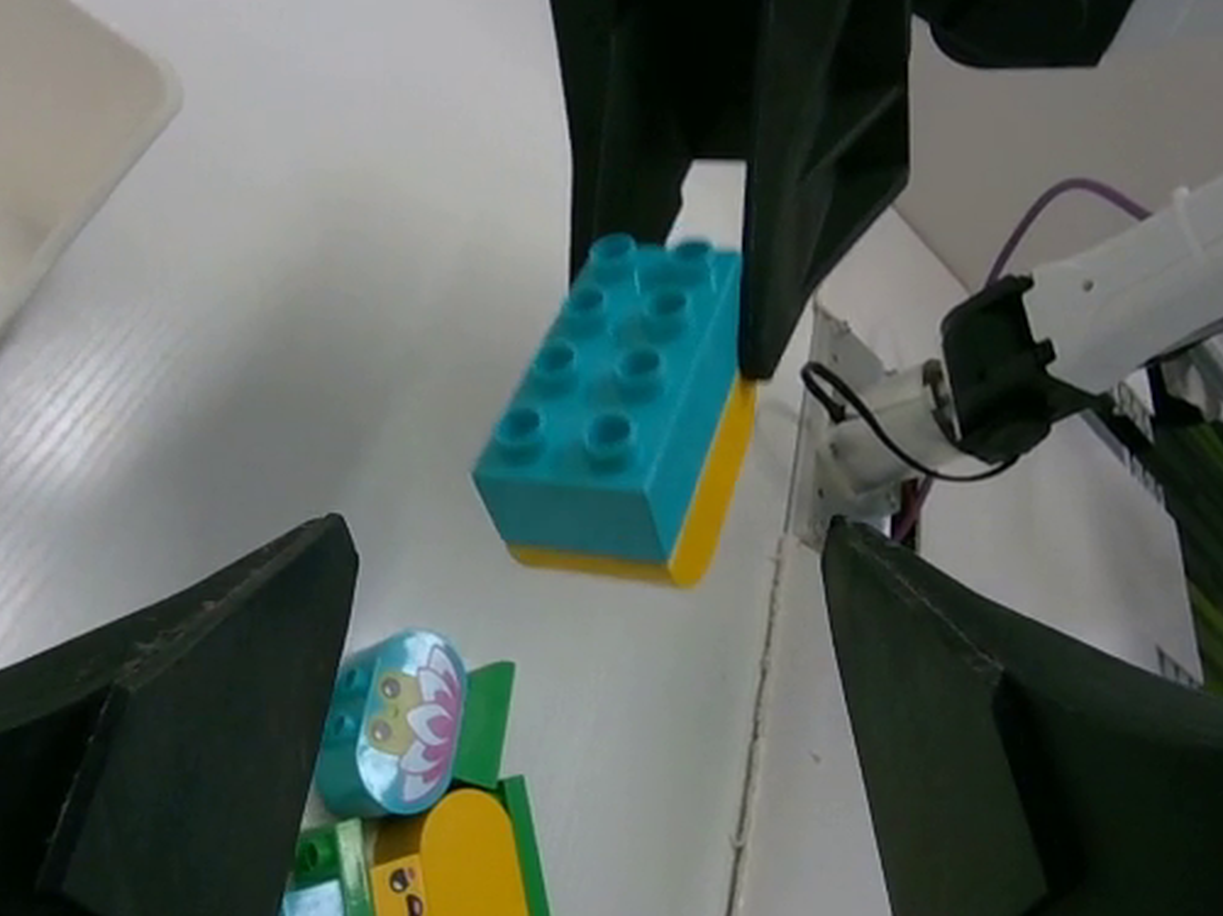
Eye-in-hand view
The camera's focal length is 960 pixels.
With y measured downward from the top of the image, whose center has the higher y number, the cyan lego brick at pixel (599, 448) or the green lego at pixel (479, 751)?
The green lego
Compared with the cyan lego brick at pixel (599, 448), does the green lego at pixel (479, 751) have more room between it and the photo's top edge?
Yes
